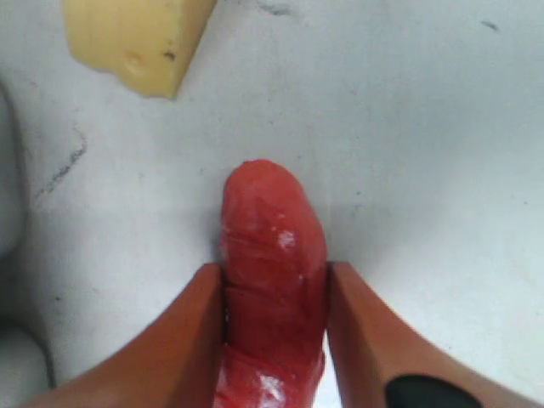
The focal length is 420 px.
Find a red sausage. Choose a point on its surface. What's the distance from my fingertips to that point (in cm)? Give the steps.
Where the fingertips would meet: pixel (276, 296), depth ~ 12.0 cm
Red sausage: pixel (273, 237), depth ~ 10.5 cm
Forward = object depth - fingertip depth = 10.5 - 12.0 = -1.5 cm
Right of the fingertips ~ -0.1 cm
Down from the fingertips ~ -1.9 cm
Straight-line distance = sqrt(forward**2 + right**2 + down**2) = sqrt((-1.5)**2 + (-0.1)**2 + (-1.9)**2) = 2.4 cm
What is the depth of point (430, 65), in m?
0.119
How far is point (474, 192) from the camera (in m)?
0.123
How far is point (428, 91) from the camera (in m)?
0.120
